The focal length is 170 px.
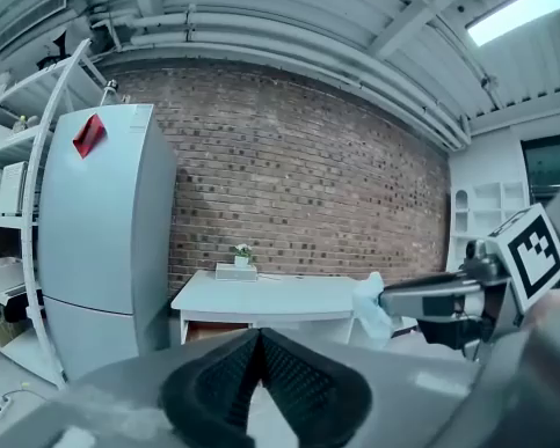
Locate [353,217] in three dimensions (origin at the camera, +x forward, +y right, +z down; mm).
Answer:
(1447, 614, -63)

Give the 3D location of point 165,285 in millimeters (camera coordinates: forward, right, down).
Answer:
(907, -713, 382)

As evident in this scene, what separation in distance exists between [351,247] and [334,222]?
26.9 cm

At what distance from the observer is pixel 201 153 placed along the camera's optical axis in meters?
1.098

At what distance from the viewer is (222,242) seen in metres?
1.129

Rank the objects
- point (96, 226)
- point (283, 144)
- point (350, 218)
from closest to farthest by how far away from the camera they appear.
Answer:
point (96, 226) < point (283, 144) < point (350, 218)

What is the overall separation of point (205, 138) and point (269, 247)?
0.904 meters

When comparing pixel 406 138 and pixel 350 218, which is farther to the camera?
pixel 406 138

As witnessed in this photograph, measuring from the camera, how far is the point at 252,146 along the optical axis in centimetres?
120.6

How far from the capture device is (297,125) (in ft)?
4.315

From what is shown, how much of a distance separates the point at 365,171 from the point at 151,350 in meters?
2.005

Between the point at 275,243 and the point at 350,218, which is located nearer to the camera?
the point at 275,243

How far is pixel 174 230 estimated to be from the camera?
1034 millimetres

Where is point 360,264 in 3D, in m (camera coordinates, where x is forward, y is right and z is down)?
(1.466, 0.706, 0.344)

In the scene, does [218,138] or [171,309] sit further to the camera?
[218,138]

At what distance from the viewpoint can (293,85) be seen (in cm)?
132.3

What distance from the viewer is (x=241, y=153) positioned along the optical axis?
1183 millimetres

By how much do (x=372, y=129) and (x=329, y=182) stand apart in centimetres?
81.6

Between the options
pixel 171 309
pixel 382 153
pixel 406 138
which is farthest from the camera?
pixel 406 138

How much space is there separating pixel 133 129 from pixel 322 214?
126.5cm

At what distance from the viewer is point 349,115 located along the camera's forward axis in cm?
147.9

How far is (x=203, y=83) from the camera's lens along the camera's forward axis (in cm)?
110.2

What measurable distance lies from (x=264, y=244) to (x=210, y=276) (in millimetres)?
434
